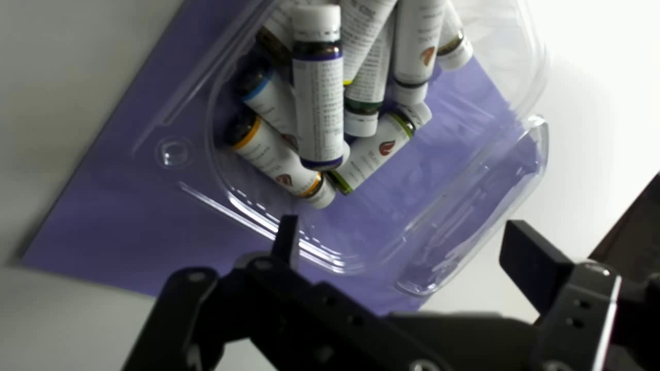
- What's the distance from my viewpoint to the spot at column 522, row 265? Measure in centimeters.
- 14.3 centimeters.
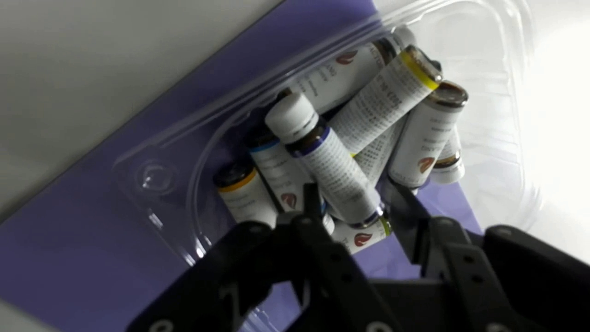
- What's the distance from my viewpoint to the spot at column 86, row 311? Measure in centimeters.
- 20.3 centimeters.
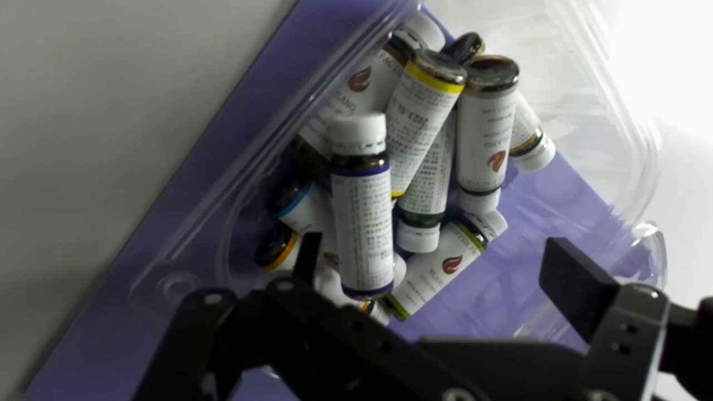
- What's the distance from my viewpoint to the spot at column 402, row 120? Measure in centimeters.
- 15.8 centimeters.
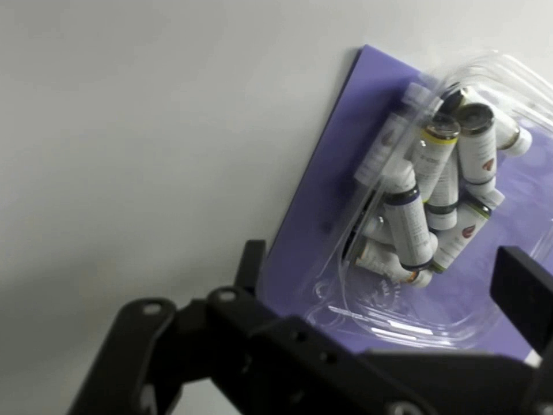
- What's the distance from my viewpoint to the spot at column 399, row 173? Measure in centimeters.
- 25.1 centimeters.
